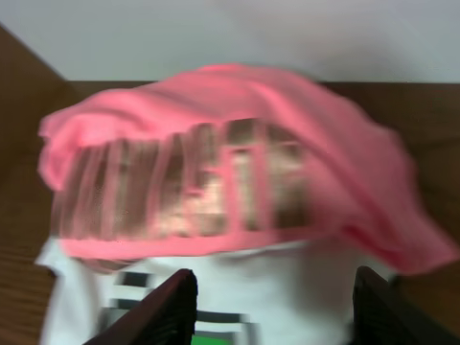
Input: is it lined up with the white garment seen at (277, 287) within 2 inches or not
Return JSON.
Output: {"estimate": false}
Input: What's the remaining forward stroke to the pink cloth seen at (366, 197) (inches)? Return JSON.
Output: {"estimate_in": 3.7}
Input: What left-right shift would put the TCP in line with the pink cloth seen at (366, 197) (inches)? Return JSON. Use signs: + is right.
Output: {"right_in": 2.4}
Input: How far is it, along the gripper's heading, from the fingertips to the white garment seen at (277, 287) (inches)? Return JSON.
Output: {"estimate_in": 2.7}
